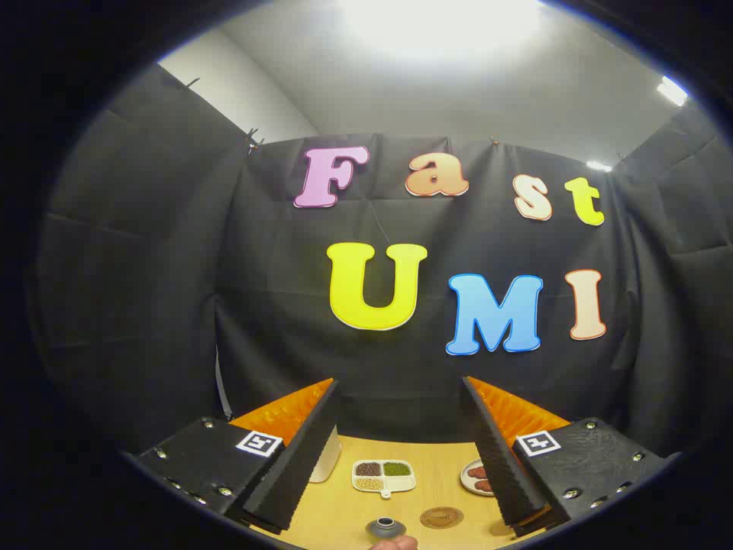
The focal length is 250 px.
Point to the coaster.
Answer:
[440,517]

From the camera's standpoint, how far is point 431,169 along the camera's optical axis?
32.85 inches

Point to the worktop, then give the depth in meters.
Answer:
(434, 462), 0.451 meters

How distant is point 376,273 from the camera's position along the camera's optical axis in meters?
0.757

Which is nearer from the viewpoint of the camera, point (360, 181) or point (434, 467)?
point (434, 467)

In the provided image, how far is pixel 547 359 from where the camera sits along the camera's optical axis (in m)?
0.623

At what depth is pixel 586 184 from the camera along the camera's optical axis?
722 millimetres

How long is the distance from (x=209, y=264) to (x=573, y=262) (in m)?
1.338

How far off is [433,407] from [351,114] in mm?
2475

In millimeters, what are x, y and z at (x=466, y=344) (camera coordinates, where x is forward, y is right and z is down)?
(675, 292, 239)

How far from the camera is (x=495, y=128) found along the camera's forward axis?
1.563 metres

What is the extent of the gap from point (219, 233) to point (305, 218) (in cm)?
37.7

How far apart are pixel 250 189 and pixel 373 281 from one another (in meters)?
0.685

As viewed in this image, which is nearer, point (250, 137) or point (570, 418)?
point (570, 418)

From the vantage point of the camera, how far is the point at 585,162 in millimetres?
744

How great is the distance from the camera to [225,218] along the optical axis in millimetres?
893

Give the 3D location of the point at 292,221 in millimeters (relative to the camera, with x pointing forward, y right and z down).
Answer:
(843, -267, -214)

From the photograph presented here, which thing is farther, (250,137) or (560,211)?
(250,137)

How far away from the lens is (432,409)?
25.54 inches
